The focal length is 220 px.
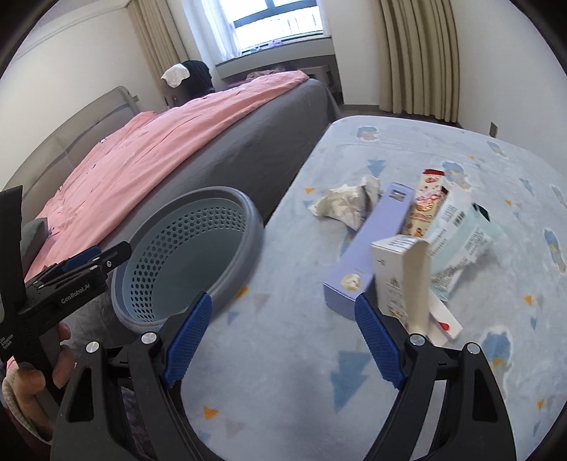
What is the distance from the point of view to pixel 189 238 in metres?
0.415

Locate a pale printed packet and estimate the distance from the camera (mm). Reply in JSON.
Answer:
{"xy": [457, 240], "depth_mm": 152}

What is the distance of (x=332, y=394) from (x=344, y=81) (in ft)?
6.954

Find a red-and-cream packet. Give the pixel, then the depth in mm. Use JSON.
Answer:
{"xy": [427, 206], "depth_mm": 199}

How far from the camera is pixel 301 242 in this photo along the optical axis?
25.2 centimetres

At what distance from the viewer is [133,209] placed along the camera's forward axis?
37.2 centimetres

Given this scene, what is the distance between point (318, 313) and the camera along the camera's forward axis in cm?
19.1

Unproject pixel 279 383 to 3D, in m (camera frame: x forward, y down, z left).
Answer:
(0.154, 0.123, 0.004)

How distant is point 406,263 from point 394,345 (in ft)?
0.214

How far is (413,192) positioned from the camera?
0.673ft

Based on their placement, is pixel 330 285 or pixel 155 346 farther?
pixel 330 285

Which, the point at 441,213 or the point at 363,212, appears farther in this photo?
the point at 363,212

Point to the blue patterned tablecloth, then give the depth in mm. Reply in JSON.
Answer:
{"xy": [293, 355], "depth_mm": 169}

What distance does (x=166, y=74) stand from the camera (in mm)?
1257

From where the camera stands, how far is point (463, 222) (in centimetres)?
15.3

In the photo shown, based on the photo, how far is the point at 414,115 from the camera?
1.374m

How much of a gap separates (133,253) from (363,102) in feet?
6.773

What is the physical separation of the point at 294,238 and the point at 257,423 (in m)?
0.203

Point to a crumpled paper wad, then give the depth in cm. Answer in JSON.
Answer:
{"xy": [349, 206], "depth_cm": 21.6}

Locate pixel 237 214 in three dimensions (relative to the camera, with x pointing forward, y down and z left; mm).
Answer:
(355, -38, 78)

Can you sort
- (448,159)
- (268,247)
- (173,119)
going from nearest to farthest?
(268,247) → (448,159) → (173,119)

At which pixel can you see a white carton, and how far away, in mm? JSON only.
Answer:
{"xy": [397, 276], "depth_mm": 126}

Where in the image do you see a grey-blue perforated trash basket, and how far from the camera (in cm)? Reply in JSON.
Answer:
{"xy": [248, 226], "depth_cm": 25.9}
